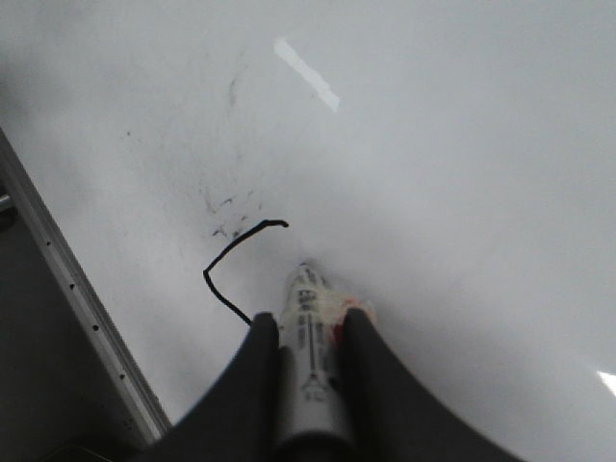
Can you tell how far the spot at column 360, row 412 is from the camera?
Answer: 0.082 metres
I wonder if the spot at column 99, row 302 is further away from the camera than the spot at column 525, row 353. True or false?
Answer: true
What is the distance between the camera and the spot at column 10, row 34?
Answer: 0.309 metres
